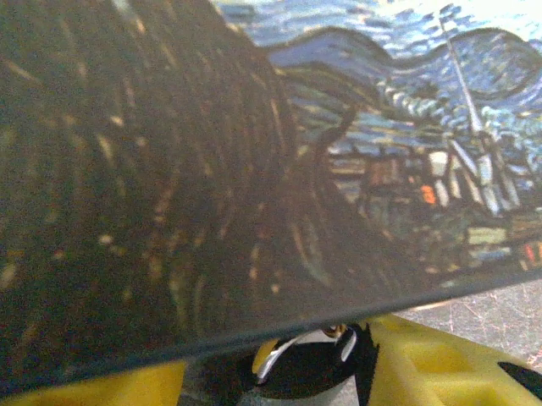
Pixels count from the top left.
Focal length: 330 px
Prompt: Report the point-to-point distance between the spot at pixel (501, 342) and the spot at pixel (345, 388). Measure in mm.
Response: ~84 mm.

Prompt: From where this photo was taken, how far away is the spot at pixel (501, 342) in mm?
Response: ~145 mm.

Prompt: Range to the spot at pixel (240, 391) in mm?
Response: ~90 mm.

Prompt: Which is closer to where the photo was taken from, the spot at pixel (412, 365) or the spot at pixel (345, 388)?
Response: The spot at pixel (412, 365).

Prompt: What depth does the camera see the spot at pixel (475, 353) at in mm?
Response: ~65 mm.

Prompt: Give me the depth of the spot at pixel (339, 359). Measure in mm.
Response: ~87 mm.

